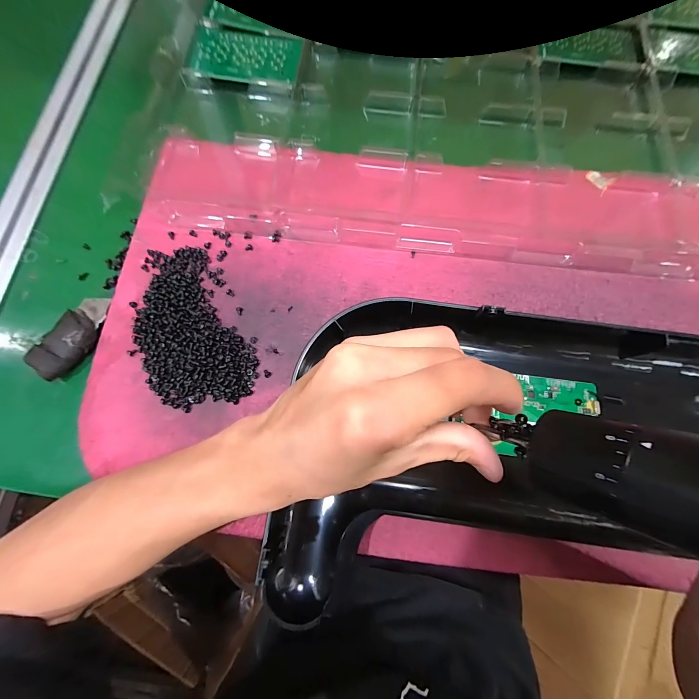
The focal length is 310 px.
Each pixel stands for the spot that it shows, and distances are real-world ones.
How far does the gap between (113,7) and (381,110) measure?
328 millimetres

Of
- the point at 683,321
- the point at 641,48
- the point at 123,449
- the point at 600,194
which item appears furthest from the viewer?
the point at 641,48

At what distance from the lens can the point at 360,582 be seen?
34.2cm

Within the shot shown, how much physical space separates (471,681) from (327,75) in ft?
2.11

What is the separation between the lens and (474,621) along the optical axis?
347 millimetres

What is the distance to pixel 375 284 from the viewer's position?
266mm

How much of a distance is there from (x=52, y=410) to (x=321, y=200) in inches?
11.26

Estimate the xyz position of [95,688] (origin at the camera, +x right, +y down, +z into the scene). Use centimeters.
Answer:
(-14.6, 19.5, 18.0)

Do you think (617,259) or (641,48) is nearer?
(617,259)

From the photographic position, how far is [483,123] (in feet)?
1.04

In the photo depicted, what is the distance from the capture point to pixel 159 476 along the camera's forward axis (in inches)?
6.87

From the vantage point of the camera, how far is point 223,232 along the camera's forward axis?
0.28 metres

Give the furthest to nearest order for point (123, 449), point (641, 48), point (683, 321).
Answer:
1. point (641, 48)
2. point (683, 321)
3. point (123, 449)

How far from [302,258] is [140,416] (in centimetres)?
17.9

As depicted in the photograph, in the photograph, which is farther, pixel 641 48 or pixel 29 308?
pixel 641 48

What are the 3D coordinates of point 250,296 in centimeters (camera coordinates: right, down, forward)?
(-8.3, -4.4, 26.4)

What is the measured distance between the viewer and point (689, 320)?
0.26m

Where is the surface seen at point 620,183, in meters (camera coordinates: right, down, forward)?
(0.254, -0.155, 0.294)

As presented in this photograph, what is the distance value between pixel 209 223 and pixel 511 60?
35.4cm

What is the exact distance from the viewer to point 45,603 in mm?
185

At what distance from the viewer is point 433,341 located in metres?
0.15

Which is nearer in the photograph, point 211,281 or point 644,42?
point 211,281

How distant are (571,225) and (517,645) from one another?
0.45m
